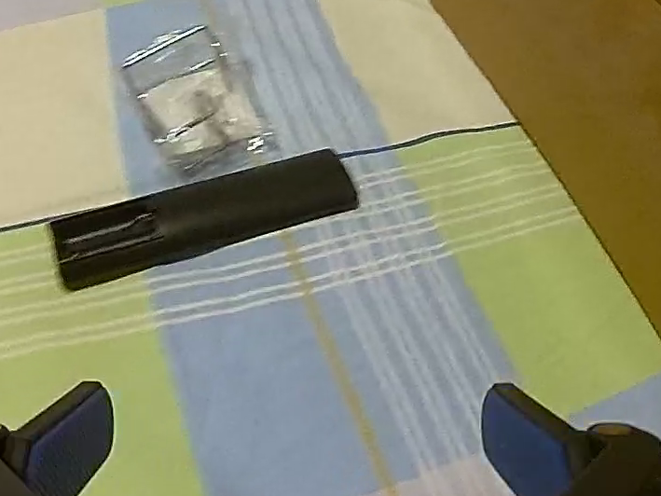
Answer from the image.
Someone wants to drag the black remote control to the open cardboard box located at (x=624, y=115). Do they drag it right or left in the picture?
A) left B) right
B) right
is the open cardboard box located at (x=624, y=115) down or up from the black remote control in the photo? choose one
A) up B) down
A) up
